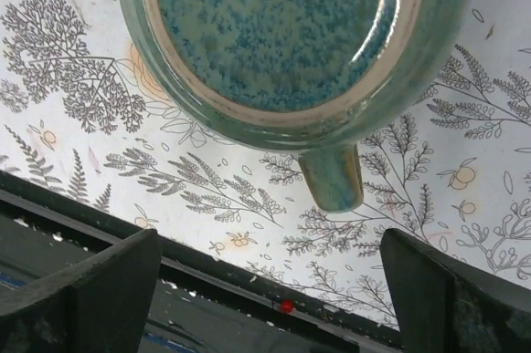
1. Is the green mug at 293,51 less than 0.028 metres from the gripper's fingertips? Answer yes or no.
no
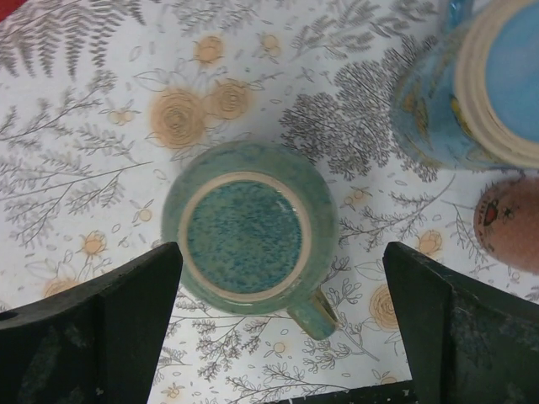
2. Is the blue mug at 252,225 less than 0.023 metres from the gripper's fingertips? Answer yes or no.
no
